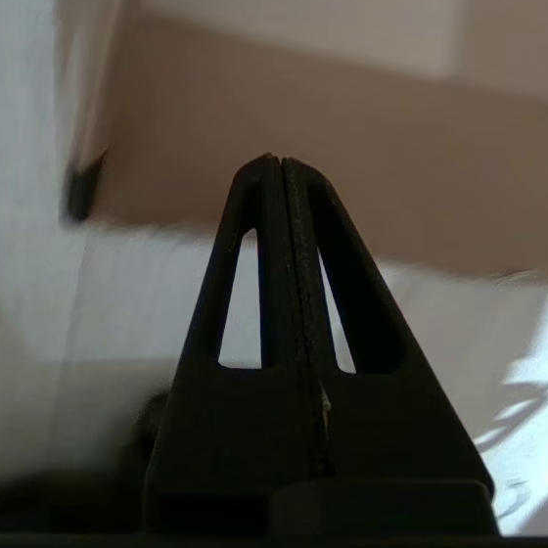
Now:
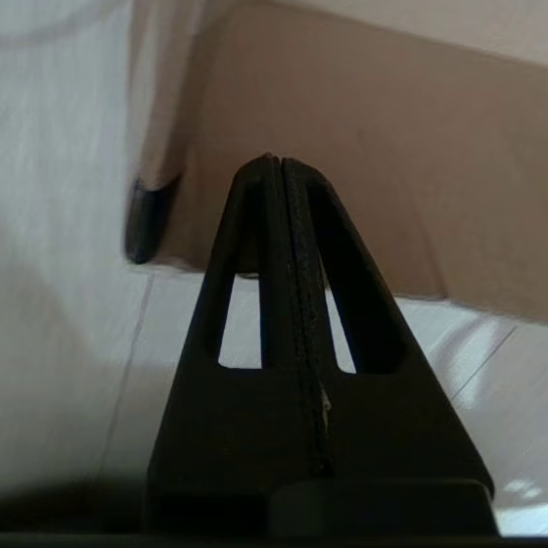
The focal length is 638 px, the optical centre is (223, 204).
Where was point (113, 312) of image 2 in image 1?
[50, 314]
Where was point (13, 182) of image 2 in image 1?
out of view
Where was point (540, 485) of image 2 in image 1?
hidden
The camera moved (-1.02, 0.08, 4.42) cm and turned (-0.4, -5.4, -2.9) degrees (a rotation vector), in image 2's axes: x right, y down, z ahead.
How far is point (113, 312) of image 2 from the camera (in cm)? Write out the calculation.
Match in image 1: (50, 314)
Lens distortion: small
Corrected for the turn = (50, 314) rotated by (0.4, 5.4, 2.9) degrees = (108, 300)
Shift in y = 300 - 312 = -12 px
Pixels from centre = 300 - 204 = 96 px
Depth = (focal length × move down - pixels from centre × move ahead) / shift = (638 × 0.08 - 96 × 4.42) / (-12) = (51.04 - 424.32) / (-12) = -373.28 / (-12) = 31.1 cm
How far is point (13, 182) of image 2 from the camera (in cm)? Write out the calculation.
Match in image 1: out of view, so can't triangulate
Depth ≈ 25.1 cm
